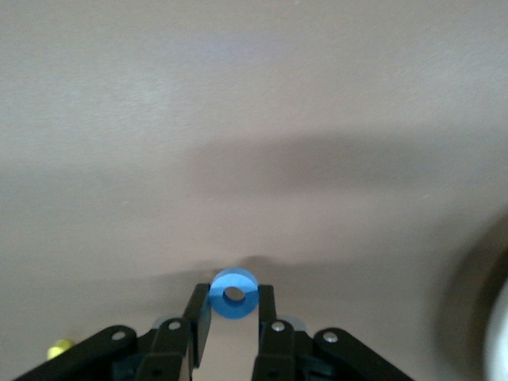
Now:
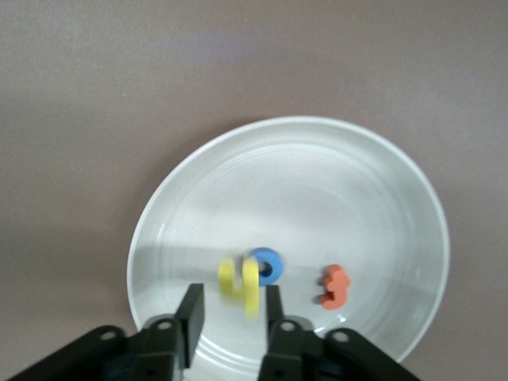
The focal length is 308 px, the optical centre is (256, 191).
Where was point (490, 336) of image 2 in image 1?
out of view
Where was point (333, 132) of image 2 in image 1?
out of view
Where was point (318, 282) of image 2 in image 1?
out of view
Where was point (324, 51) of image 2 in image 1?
out of view
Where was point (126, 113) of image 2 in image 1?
[430, 213]
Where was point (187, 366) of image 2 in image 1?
on the gripper
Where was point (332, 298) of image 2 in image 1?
out of view
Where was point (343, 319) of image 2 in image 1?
out of view
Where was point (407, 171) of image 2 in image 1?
out of view
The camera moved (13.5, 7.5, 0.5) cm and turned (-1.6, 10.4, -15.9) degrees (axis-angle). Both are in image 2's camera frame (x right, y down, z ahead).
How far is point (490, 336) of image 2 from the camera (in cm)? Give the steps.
Same point in image 1: out of view, so can't triangulate
Estimated depth ≈ 24.2 cm
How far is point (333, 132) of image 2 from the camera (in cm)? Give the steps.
Same point in image 1: out of view, so can't triangulate
Estimated depth ≈ 17.5 cm
